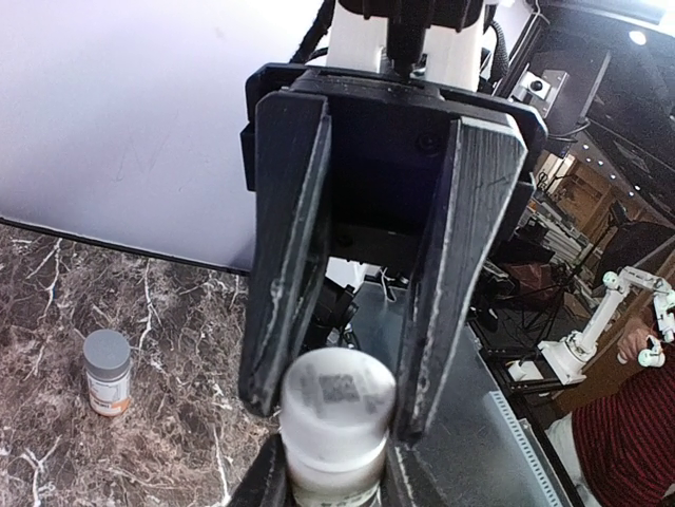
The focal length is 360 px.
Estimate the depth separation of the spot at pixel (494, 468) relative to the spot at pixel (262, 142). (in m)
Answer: 0.439m.
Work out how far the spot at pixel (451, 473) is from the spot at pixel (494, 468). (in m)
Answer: 0.111m.
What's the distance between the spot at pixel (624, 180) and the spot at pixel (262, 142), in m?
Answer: 4.850m.
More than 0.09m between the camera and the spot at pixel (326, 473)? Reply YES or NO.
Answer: NO.
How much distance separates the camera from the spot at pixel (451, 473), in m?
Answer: 0.488m.
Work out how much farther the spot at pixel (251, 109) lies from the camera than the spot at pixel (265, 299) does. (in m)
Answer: 0.042m.
